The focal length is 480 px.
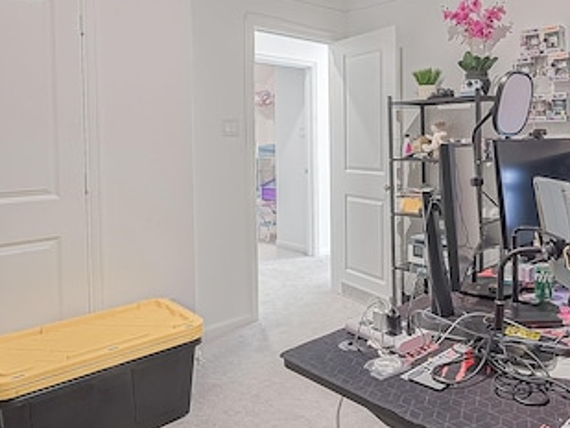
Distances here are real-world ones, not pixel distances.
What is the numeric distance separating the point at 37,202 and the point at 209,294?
1278mm

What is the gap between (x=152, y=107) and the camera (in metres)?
2.83

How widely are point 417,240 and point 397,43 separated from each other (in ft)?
4.93

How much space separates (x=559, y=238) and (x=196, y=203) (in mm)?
2528

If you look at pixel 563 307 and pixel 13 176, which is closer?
pixel 563 307

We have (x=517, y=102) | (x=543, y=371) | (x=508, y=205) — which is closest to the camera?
(x=543, y=371)

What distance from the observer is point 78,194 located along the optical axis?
2.69 meters

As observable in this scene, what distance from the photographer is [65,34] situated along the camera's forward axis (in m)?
2.54

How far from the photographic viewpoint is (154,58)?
279 cm

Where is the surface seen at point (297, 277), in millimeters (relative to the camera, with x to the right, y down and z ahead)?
(175, 588, 4806)

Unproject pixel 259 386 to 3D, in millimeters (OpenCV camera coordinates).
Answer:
(-95, 901, 2795)

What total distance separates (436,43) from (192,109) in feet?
5.75

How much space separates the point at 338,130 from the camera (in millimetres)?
4001

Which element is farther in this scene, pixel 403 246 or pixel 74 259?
pixel 403 246

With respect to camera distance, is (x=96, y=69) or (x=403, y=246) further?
(x=403, y=246)

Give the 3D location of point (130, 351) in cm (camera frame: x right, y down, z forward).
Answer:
(-62, 57, 238)

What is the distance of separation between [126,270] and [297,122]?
319 centimetres

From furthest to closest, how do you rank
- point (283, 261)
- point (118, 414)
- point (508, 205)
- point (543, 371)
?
point (283, 261)
point (118, 414)
point (508, 205)
point (543, 371)

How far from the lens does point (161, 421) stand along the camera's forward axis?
252 centimetres

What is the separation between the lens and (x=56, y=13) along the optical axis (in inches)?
98.7

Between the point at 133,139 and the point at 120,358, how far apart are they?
3.66 feet

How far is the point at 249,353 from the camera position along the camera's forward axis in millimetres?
3229

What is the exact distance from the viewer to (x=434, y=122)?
3.40 metres
